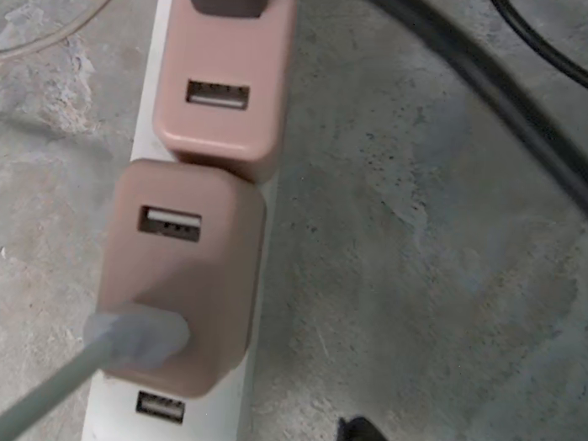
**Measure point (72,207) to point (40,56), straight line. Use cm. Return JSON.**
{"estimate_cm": 5.2}

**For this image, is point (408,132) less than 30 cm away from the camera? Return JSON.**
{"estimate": true}

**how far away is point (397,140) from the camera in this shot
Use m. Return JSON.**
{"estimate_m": 0.184}

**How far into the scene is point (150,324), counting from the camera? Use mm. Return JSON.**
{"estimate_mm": 99}

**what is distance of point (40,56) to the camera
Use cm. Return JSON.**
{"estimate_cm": 18.0}

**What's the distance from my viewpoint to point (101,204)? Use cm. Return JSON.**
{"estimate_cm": 17.8}

